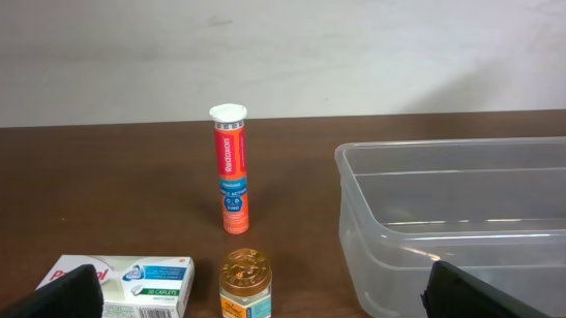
Prompt: Where in the image can you see the orange tube?
Response: column 231, row 178

Prompt: If I'm looking through this camera, how far away is the surface at column 17, row 104? Tell me briefly.
Response: The camera is 56.9 cm from the surface at column 17, row 104.

Prompt: distance camera the surface at column 202, row 271
Tell me briefly.
Response: Looks like 30.9 cm.

